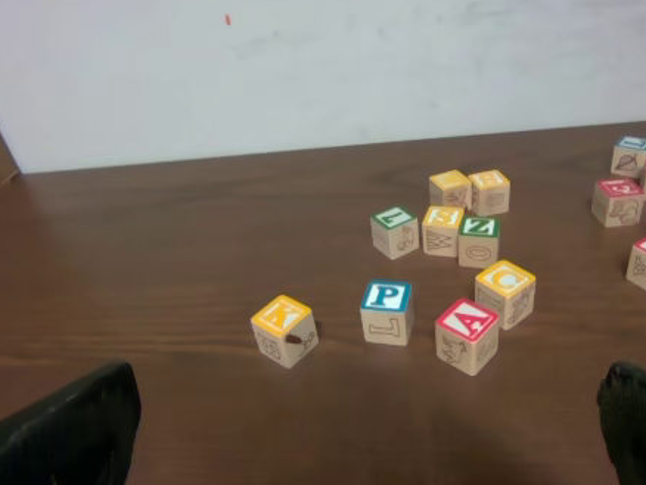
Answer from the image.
**how far do I still have to push forward to be even with the yellow block
Answer in mm.**
171

**Should the jaws be shifted right to match up with the yellow block? (yes/no)**
no

